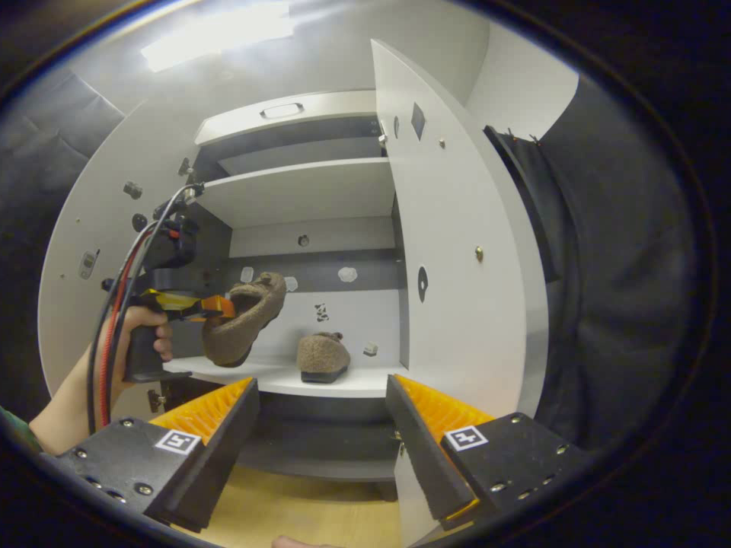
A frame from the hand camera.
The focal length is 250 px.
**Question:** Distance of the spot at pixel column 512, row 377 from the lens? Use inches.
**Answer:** 3.3

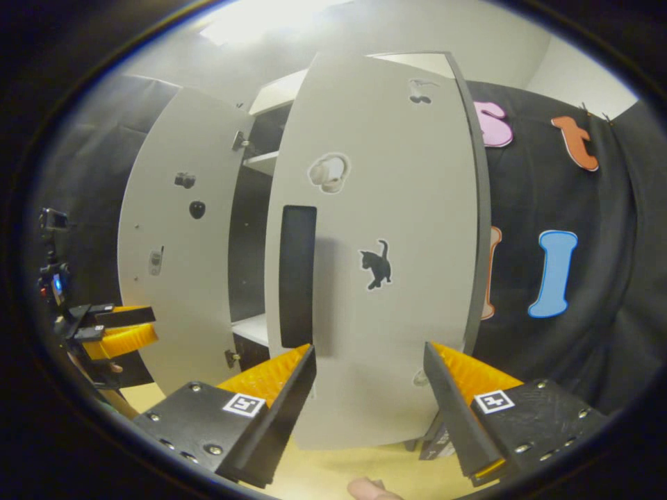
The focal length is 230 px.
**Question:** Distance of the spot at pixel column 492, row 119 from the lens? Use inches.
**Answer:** 18.6

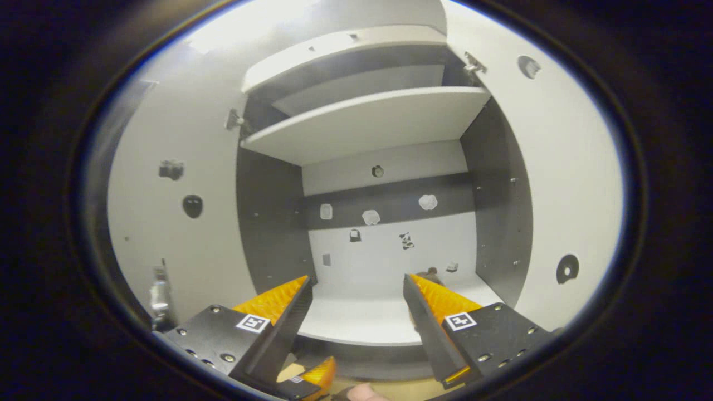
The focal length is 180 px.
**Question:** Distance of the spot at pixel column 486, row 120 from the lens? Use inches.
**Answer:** 9.0

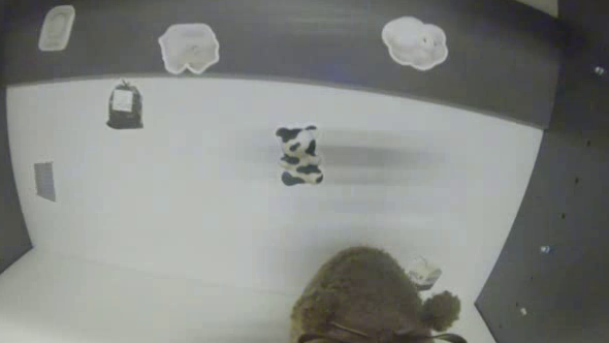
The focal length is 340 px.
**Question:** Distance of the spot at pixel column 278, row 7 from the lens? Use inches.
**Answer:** 8.4

